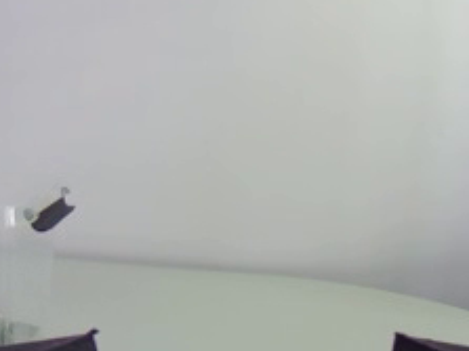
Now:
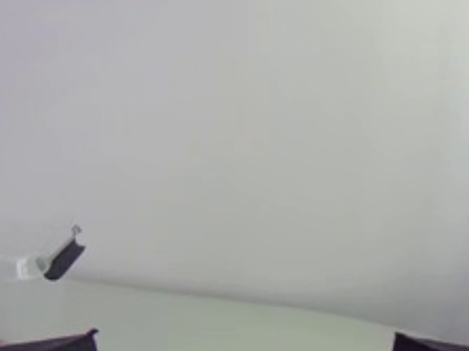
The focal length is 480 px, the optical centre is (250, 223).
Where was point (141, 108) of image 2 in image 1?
[127, 86]
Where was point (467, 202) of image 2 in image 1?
[456, 169]
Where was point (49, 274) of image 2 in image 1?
[36, 225]
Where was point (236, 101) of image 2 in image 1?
[221, 76]
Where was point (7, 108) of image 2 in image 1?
out of view
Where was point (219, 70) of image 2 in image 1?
[203, 46]
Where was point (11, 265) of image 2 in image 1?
out of view
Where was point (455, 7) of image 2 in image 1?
out of view
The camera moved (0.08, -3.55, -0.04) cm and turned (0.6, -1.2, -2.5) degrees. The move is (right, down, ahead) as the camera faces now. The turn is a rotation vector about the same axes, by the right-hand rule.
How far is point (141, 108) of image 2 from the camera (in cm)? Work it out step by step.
Same point in image 1: (127, 86)
Lens distortion: too large to triangulate
Estimated depth ≈ 74.6 cm
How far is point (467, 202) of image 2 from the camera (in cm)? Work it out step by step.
Same point in image 1: (456, 169)
Lens distortion: too large to triangulate
Estimated depth ≈ 81.6 cm
